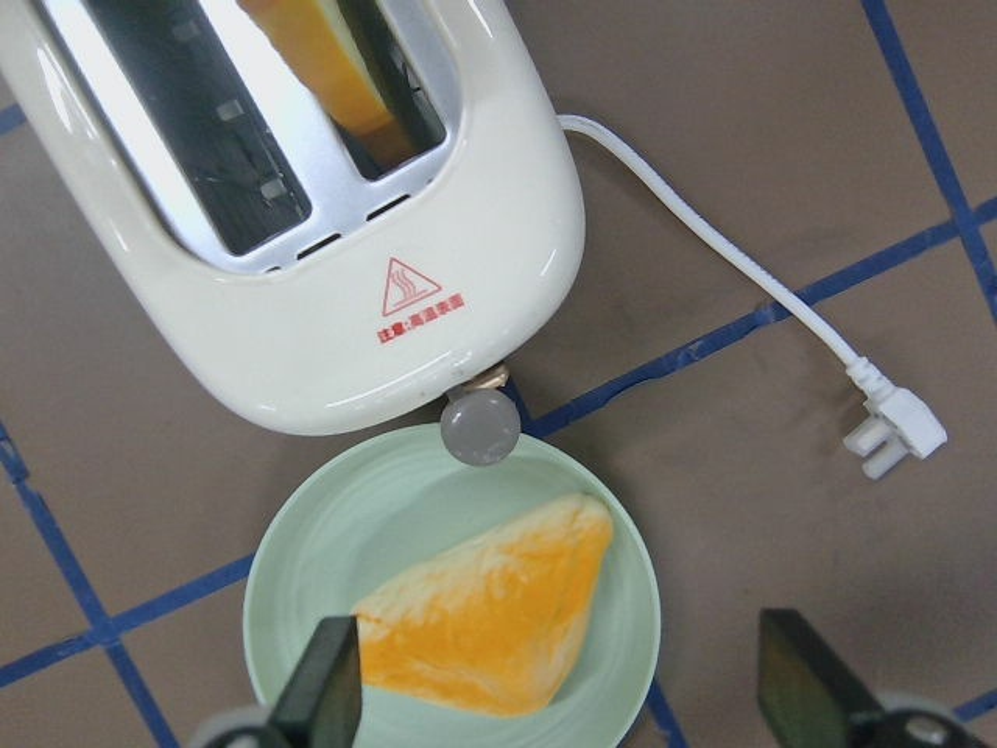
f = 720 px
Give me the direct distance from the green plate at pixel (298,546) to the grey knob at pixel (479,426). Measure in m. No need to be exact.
0.18
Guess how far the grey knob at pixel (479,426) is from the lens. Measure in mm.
218
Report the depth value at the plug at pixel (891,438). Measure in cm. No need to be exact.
35
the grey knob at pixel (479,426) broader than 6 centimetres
no
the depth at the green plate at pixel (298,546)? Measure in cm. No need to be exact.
35
